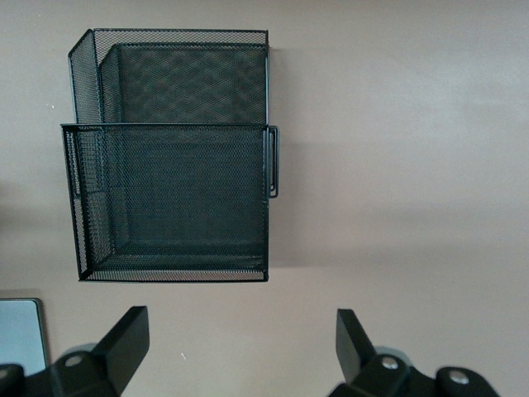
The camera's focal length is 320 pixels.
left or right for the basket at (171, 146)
Left
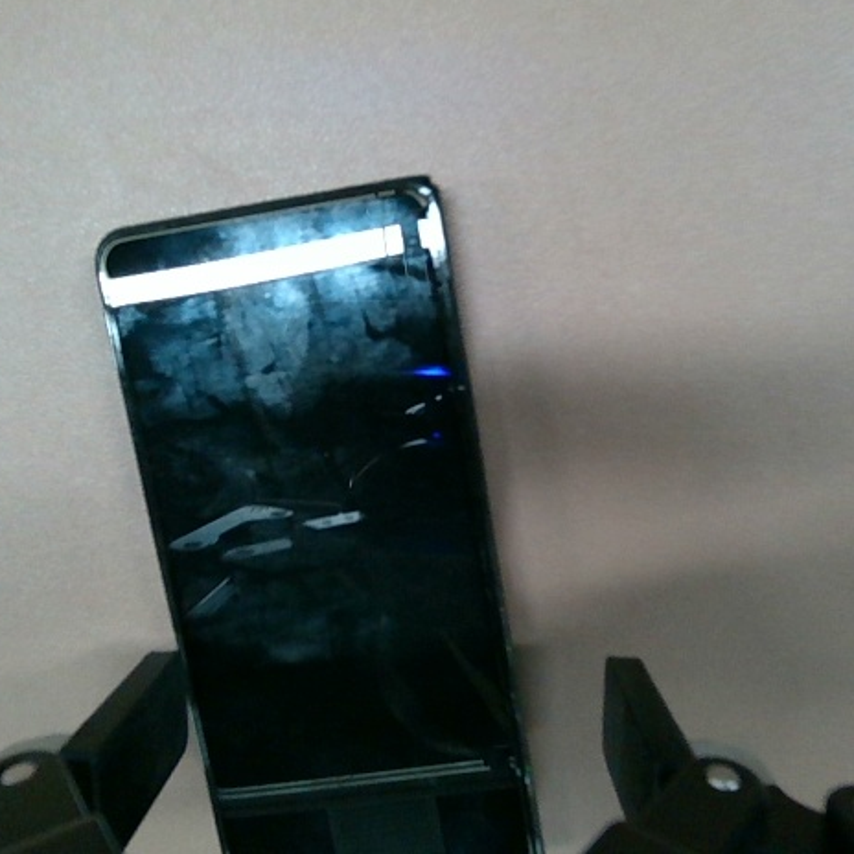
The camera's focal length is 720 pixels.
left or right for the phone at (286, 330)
Left
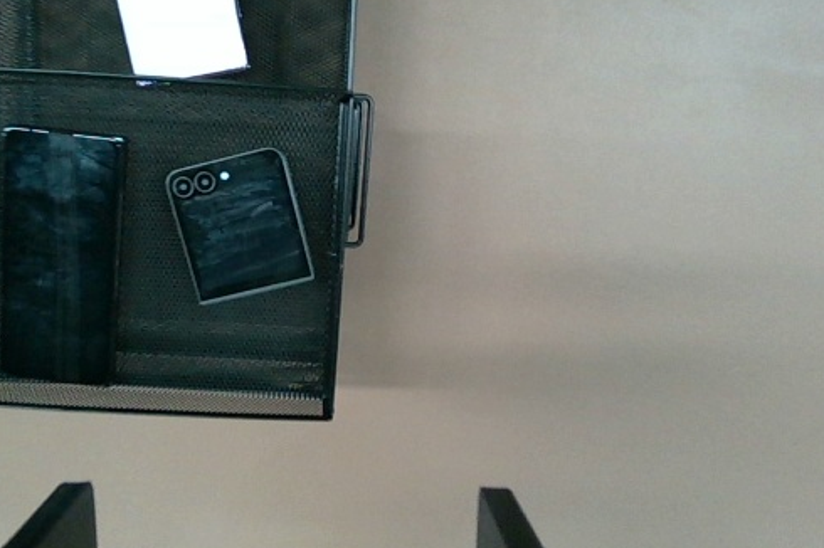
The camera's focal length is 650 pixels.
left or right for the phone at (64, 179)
Left
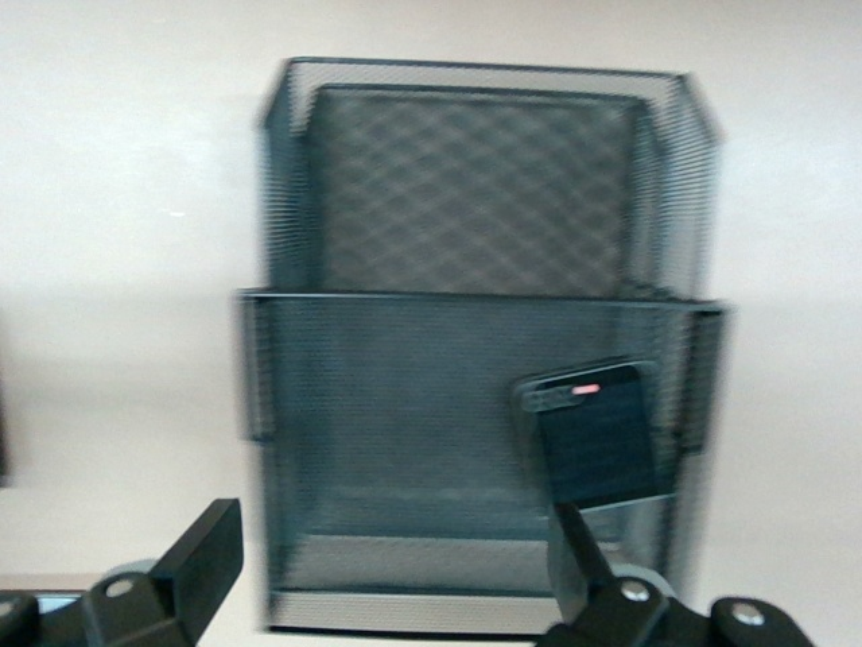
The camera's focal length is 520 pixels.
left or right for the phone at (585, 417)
Right
